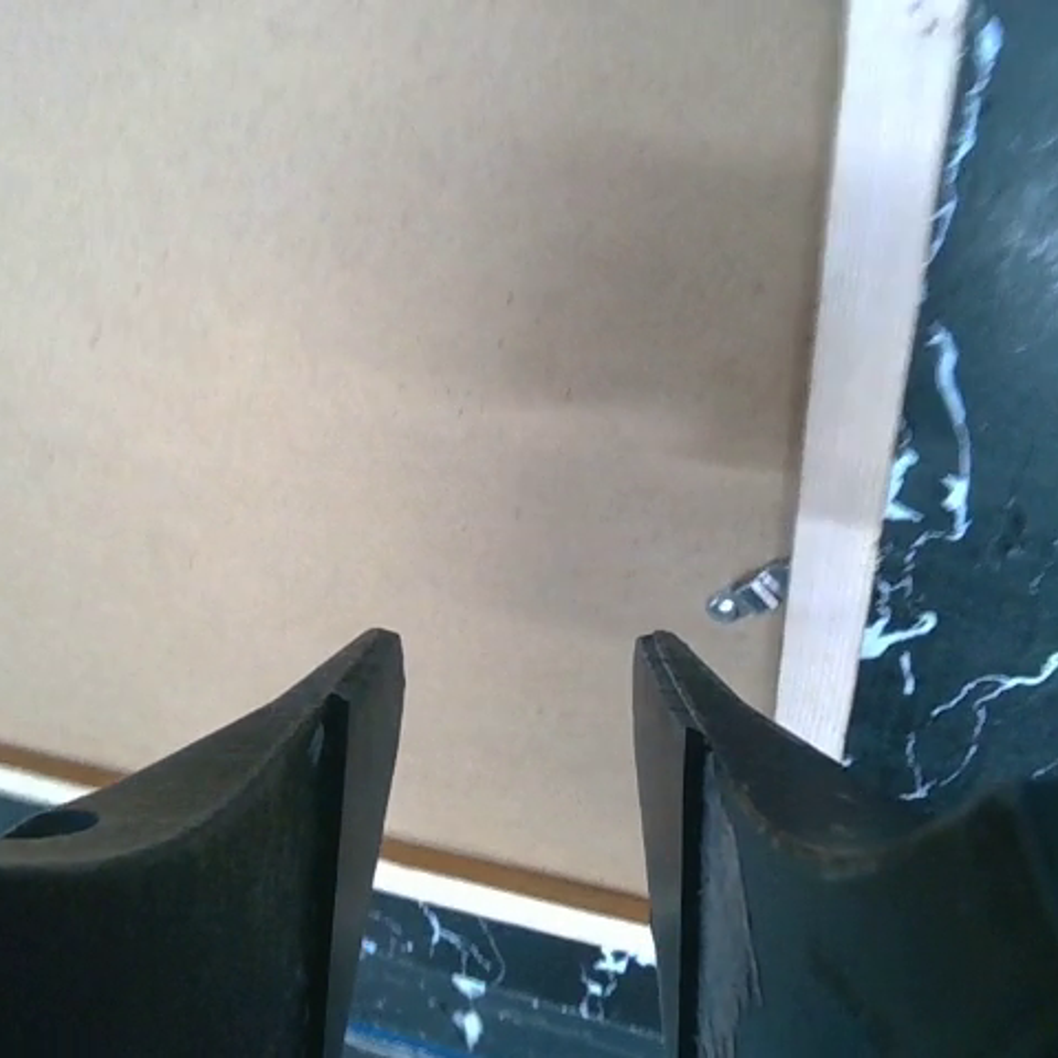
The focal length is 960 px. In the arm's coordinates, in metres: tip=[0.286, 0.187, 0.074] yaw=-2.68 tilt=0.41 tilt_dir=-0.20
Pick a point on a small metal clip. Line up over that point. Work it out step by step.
Small metal clip: at (750, 596)
Spot straight below the gripper: (603, 482)
Offset right in the image ~ 0.032 m
Offset up in the image ~ -0.021 m
Image right, in the arm's axes = (cos(yaw), sin(yaw)) = (cos(-2.68), sin(-2.68)) = (-0.895, -0.445)
Image up, in the arm's axes = (-sin(yaw), cos(yaw)) = (0.445, -0.895)
Move = offset right * image right + offset up * image up = 0.032 * (-0.895, -0.445) + (-0.021) * (0.445, -0.895) = (-0.038, 0.005) m
Target = tip + move = (0.286, 0.187) + (-0.038, 0.005) = (0.248, 0.192) m
Distance to move = sqrt((-0.038)**2 + 0.005**2) = 0.038 m
Lined up to begin with (within 0.02 m)? 0.038 >= 0.02, so no
